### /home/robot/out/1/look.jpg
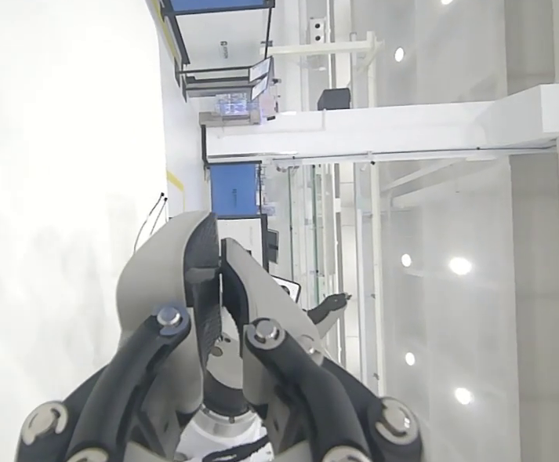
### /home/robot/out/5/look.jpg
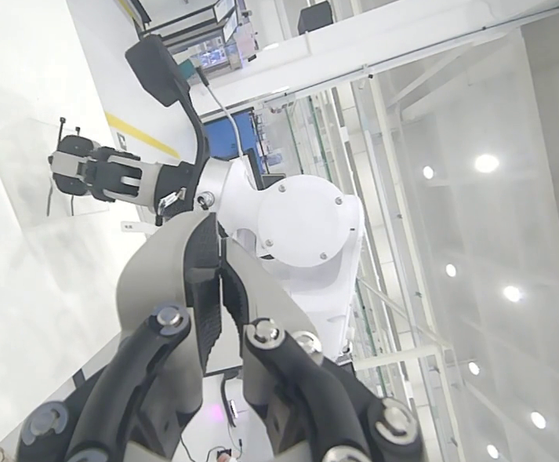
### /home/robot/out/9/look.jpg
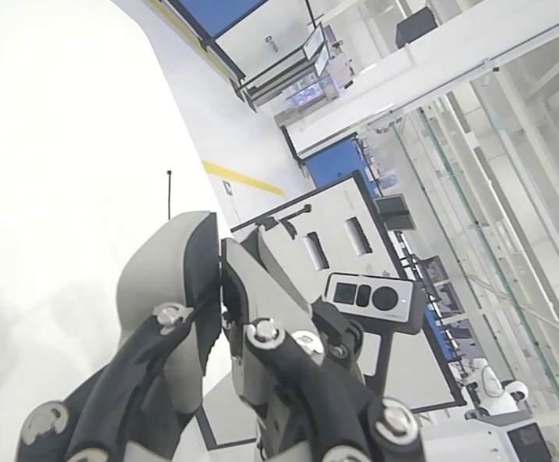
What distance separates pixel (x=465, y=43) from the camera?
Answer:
2.97 m.
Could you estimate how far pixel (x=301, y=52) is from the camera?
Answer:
3.34 m.
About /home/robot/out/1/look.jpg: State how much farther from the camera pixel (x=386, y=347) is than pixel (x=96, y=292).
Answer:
4.33 m.
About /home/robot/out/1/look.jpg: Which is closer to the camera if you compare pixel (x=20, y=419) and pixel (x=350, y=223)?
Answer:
Pixel (x=20, y=419).
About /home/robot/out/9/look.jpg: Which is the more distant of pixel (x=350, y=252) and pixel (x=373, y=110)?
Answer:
Pixel (x=373, y=110).
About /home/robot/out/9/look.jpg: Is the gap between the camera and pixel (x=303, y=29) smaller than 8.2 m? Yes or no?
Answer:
Yes.
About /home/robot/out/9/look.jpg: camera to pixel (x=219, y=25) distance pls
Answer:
2.85 m.
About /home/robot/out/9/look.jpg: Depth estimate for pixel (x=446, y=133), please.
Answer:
4.39 m.
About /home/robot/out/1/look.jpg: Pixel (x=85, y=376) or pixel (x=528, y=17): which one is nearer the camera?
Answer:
Pixel (x=85, y=376).
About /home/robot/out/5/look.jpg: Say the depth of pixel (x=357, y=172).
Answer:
4.81 m.
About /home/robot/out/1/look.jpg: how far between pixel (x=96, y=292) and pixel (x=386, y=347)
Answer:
4.77 m.
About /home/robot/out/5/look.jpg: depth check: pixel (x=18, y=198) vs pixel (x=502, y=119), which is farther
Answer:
Pixel (x=502, y=119).
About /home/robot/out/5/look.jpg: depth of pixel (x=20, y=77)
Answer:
0.34 m.
